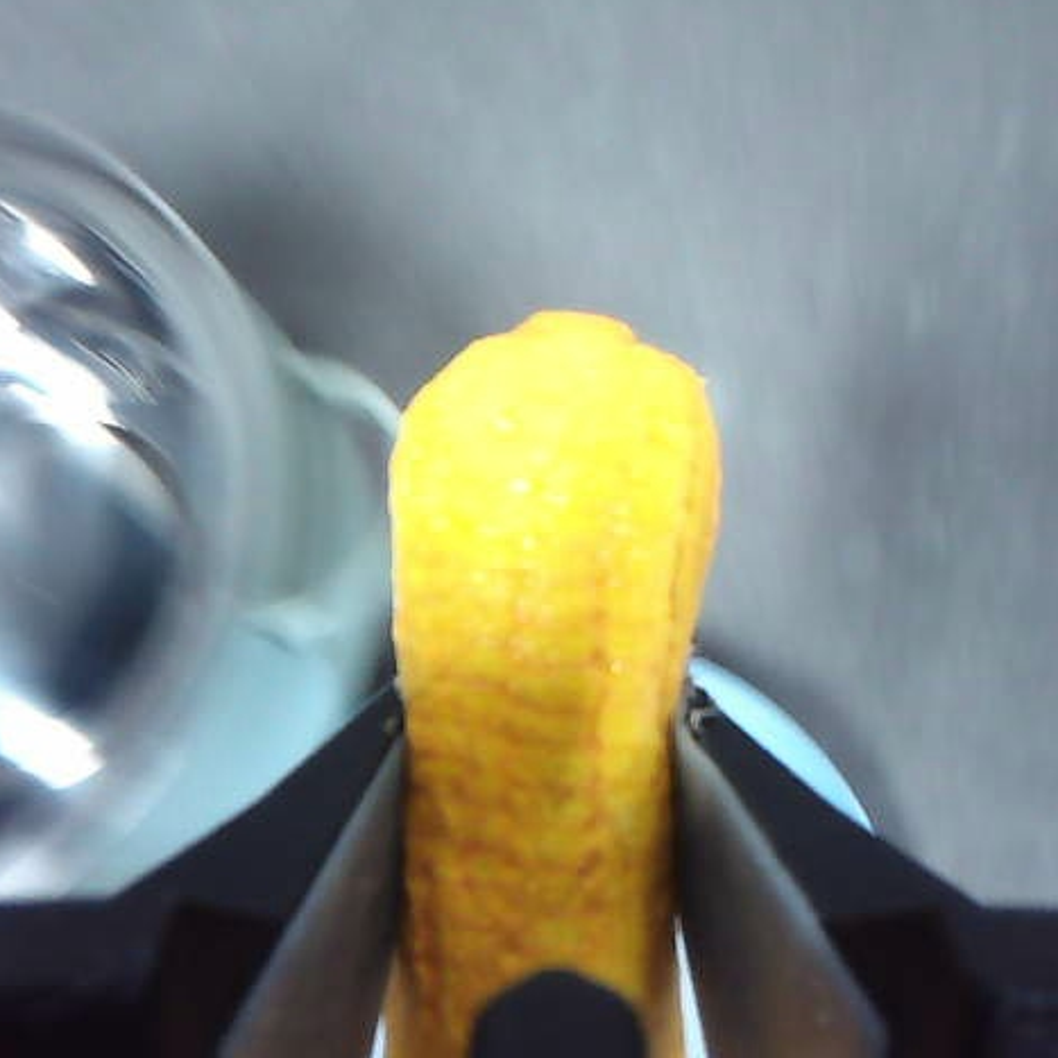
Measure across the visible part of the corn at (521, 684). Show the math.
Real span ≈ 2.9 cm
Opposite edges: (401, 684), (677, 686)
Apparent span = sqrt((677 - 401)^2 + (686 - 684)^2) = 276 px
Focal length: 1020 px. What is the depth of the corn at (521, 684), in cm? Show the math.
Distance from the camera = focal length * real span / apparent span = 1020 * 2.9 / 276 = 10.7 cm
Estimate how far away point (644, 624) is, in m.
0.102
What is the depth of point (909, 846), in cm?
33.7
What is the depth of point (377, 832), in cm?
10.4
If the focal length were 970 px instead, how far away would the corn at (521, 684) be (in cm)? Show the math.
Distance from the camera = focal length * real span / apparent span = 970 * 2.9 / 276 = 10.2 cm
